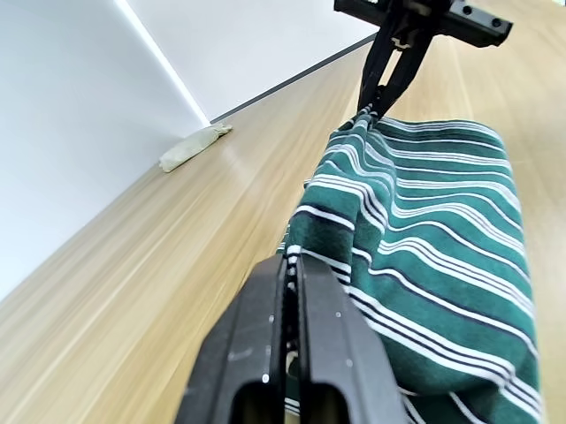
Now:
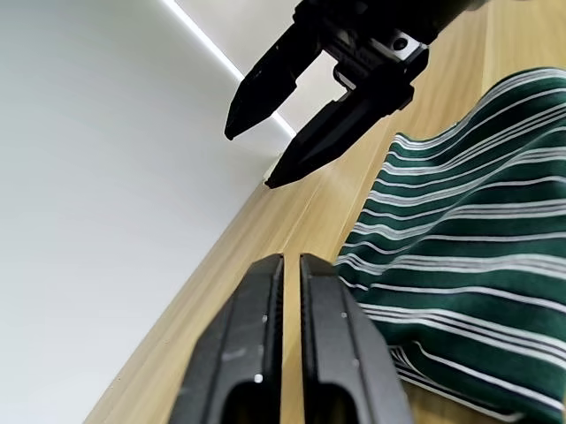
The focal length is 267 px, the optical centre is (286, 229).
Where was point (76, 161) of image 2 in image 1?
out of view
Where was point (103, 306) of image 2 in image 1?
out of view
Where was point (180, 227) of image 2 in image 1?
[39, 195]
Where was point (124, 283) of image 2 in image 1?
out of view
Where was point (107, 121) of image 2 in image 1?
out of view
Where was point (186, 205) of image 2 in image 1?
[50, 171]
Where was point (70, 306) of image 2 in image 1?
out of view
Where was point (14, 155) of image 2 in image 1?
out of view
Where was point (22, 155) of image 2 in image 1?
out of view
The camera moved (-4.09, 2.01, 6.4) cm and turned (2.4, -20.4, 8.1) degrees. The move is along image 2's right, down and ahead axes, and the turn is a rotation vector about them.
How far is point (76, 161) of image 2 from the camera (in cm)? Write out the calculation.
Same point in image 1: out of view, so can't triangulate
Estimated depth ≈ 58.7 cm
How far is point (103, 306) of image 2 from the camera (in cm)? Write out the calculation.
Same point in image 1: out of view, so can't triangulate
Estimated depth ≈ 56.5 cm
